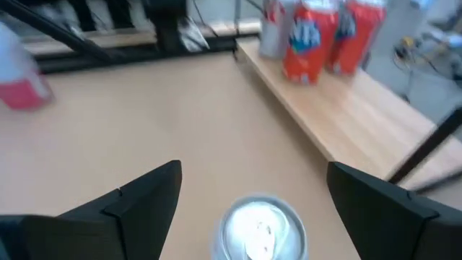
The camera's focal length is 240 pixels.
The white-and-red Spindrift can at <26, 93> lies to the gripper's left.
From the end effector fingertips to the red soda can at <363, 13> it is 36.4 centimeters.
In the gripper's forward direction, the gap from the tips to the white-and-red Spindrift can at <26, 93> measures 26.5 centimeters.
